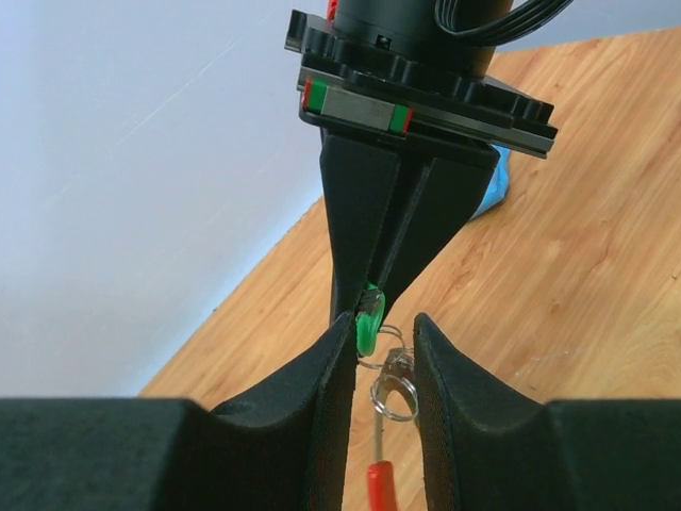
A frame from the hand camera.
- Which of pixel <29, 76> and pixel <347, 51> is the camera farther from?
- Pixel <29, 76>.
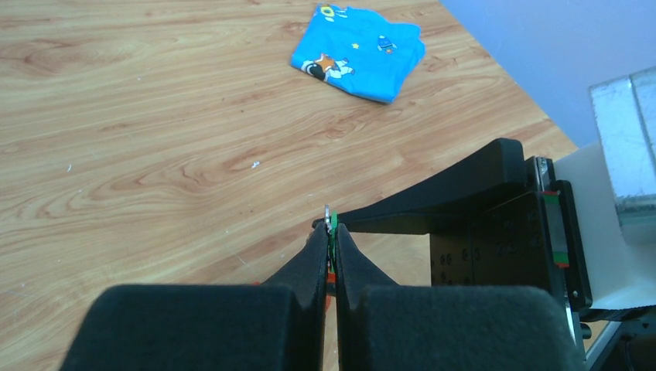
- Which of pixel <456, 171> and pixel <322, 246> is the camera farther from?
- Pixel <456, 171>.
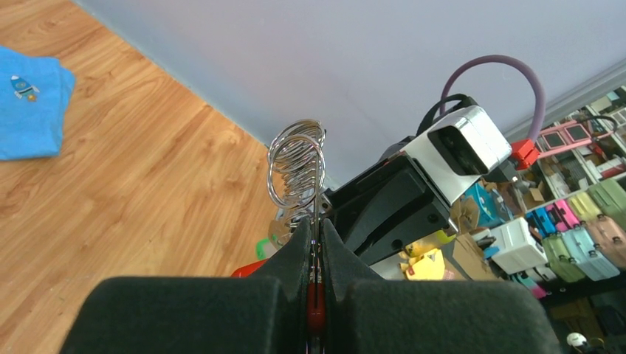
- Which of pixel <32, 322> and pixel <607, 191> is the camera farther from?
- Pixel <607, 191>.
